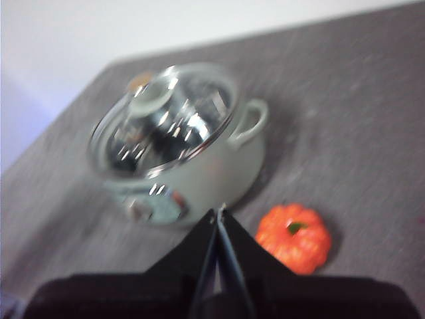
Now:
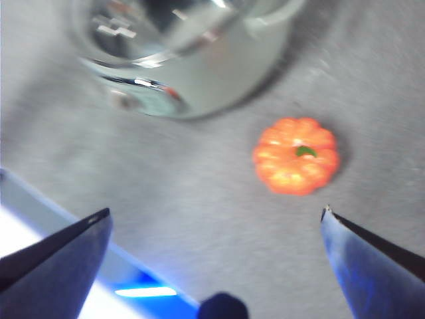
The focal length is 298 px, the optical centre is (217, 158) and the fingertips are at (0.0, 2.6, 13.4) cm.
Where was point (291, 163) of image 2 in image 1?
[288, 241]
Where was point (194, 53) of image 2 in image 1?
[193, 162]
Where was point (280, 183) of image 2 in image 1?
[283, 259]
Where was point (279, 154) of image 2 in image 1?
[277, 235]
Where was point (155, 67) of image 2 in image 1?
[165, 174]
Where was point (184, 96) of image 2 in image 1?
[188, 198]
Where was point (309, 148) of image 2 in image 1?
[300, 224]
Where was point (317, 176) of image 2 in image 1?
[313, 248]
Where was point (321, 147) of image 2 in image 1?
[310, 222]
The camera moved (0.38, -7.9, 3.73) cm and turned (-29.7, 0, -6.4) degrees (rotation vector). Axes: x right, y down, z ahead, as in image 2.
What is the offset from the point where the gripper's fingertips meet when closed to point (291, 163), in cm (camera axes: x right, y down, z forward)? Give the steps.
Same point in image 1: (288, 241)
Lens distortion: small
With the camera's turn undone = (288, 241) rotated by (29.7, 0, 6.4) degrees = (286, 91)
Shift in y = 91 - 163 = -72 px
Pixels from centre = 91 - 158 = -67 px
Depth = (focal length * move down - pixels from centre * move ahead) / shift = (298 * (-7.9) - (-67) * 3.73) / (-72) = (-2354.2 - (-249.91)) / (-72) = -2104.29 / (-72) = 29.2 cm
Right of the camera = (x - centre x) * depth / focal length = (291 - 217) * 29.2 / 298 = 7.3 cm
Down from the camera = (y - centre y) * depth / focal length = (163 - 158) * 29.2 / 298 = 0.5 cm
From the fingertips = (right, down, depth) - fingertips = (7.3, 0.5, 29.2) - (0.0, 2.6, 13.4) = (7.3, -2.1, 15.8) cm
Would the fingertips close on that exact spot? no
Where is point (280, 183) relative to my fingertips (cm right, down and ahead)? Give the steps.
Same point in image 1: (283, 259)
Lens distortion: small
With the camera's turn undone = (283, 259) rotated by (29.7, 0, 6.4) degrees = (278, 107)
Shift in y = 107 - 183 = -76 px
Pixels from centre = 107 - 158 = -51 px
Depth = (focal length * move down - pixels from centre * move ahead) / shift = (298 * (-7.9) - (-51) * 3.73) / (-76) = (-2354.2 - (-190.23)) / (-76) = -2163.97 / (-76) = 28.5 cm
Right of the camera = (x - centre x) * depth / focal length = (280 - 217) * 28.5 / 298 = 6.0 cm
Down from the camera = (y - centre y) * depth / focal length = (183 - 158) * 28.5 / 298 = 2.4 cm
From the fingertips = (right, down, depth) - fingertips = (6.0, 2.4, 28.5) - (0.0, 2.6, 13.4) = (6.0, -0.2, 15.1) cm
Would the fingertips close on that exact spot? no
